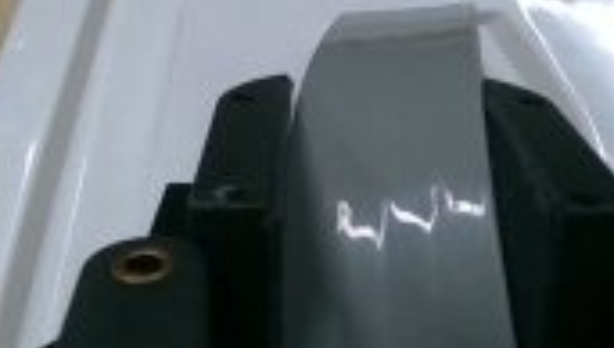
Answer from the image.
Give me the range from the camera to the surface at (508, 30). ~6.4 in
How far off is the surface at (447, 278) from whoever took this picture? ~3.1 in
Figure out whether the surface at (159, 41) or the surface at (23, 328) is nearer the camera. The surface at (23, 328)
Along the viewing direction, how far away is the surface at (166, 77)? ~6.3 in
Say the depth of the surface at (529, 19). ~6.5 in
